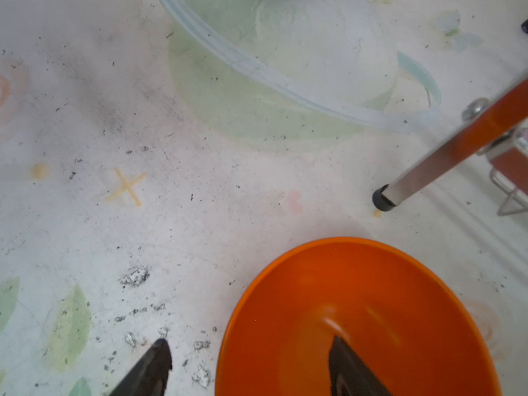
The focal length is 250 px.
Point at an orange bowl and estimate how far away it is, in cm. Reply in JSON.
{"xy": [360, 302], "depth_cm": 13.2}
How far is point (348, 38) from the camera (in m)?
0.219
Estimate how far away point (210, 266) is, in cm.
16.2
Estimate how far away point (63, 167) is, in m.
0.177
